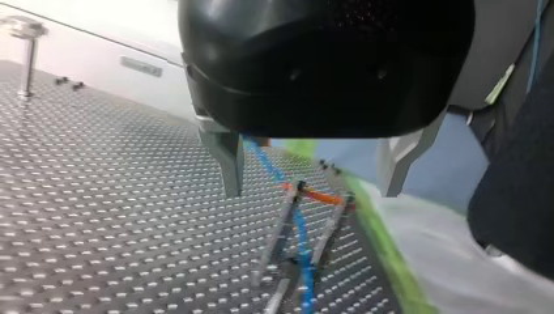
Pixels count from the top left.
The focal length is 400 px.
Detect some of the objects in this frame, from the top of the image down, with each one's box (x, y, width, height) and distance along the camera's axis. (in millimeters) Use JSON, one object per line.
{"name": "metal post", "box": [17, 38, 20, 63], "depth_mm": 582}
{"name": "green tape", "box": [285, 139, 31, 19], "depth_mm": 853}
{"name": "green tape", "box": [345, 175, 94, 139], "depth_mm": 459}
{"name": "metal post", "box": [252, 181, 54, 106], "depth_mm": 188}

